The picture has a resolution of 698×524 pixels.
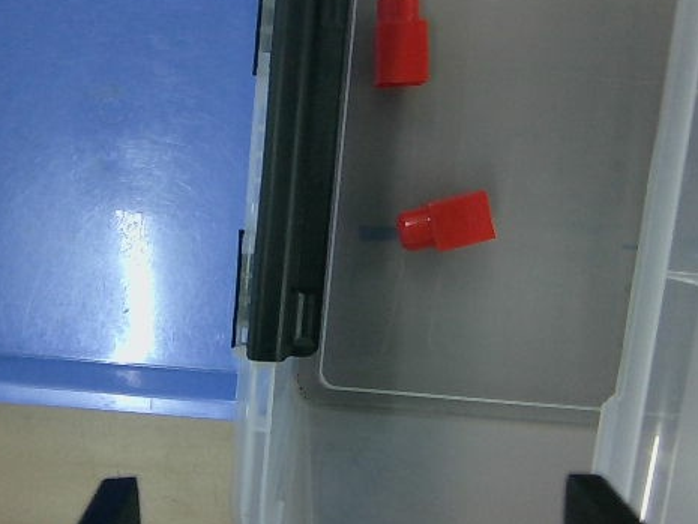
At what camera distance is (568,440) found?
0.500 meters

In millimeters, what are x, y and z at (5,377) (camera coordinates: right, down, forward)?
(-226, 76, 448)

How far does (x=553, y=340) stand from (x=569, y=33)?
0.208 meters

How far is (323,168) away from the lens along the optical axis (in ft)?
0.996

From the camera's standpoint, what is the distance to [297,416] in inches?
18.23

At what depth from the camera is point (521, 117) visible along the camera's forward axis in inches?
18.54

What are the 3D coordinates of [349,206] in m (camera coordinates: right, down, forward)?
(0.000, -0.038, 0.470)

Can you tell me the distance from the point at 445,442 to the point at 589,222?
0.178 meters

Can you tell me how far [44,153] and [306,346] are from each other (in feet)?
0.835

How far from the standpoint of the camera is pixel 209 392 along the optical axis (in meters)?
0.464

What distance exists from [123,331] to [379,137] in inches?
8.60

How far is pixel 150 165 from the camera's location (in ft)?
1.495

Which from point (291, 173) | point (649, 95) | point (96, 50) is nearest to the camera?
point (291, 173)

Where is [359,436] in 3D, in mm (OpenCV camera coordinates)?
(6, 113, 459)

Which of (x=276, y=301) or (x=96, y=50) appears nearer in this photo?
(x=276, y=301)

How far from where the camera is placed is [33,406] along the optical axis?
1.552 ft

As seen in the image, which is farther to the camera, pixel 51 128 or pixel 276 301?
pixel 51 128

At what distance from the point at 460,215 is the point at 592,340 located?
5.55 inches

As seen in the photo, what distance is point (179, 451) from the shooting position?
19.12 inches

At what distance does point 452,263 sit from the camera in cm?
48.2

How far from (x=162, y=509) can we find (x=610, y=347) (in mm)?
333

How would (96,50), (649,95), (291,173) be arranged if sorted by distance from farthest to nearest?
(649,95) > (96,50) > (291,173)

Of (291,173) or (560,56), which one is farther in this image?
(560,56)
